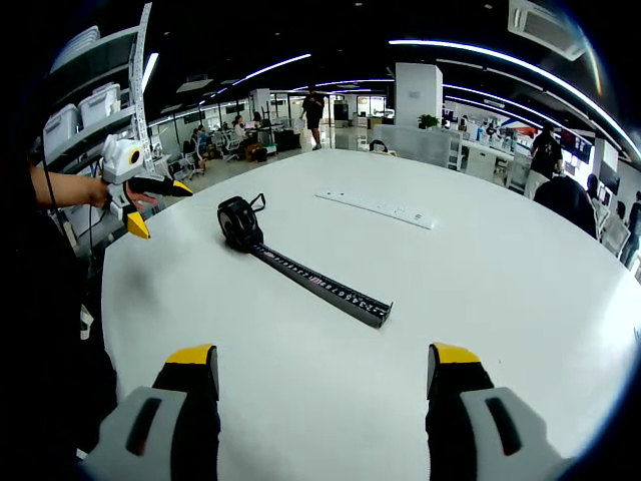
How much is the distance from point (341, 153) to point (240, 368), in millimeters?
About 1008 millimeters apart.
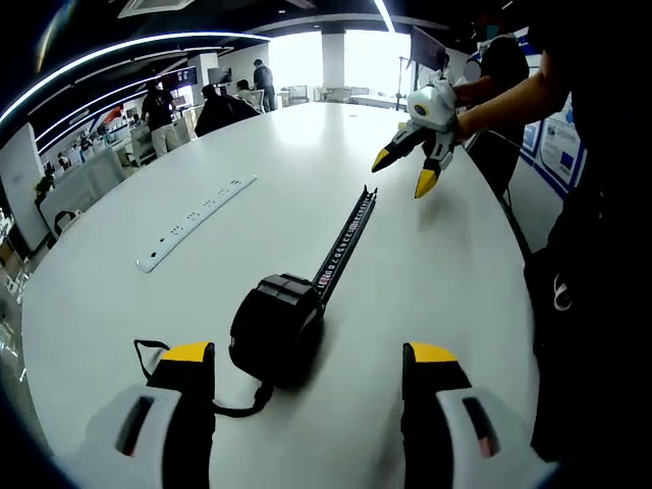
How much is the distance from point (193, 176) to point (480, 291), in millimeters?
About 637 millimeters apart.
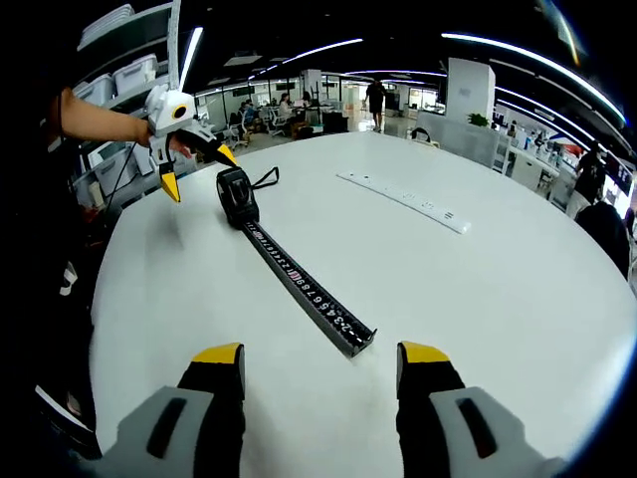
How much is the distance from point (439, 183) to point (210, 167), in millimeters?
About 697 millimeters apart.
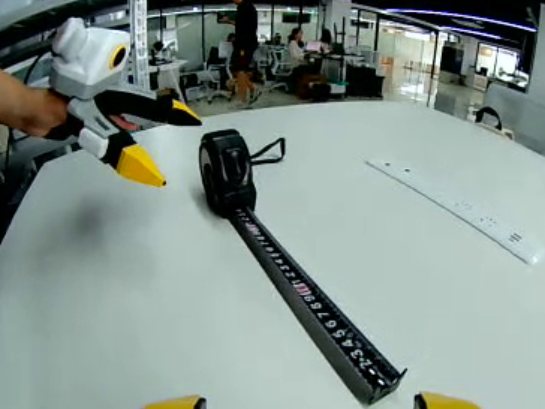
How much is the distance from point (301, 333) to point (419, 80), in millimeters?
About 6399 millimeters apart.
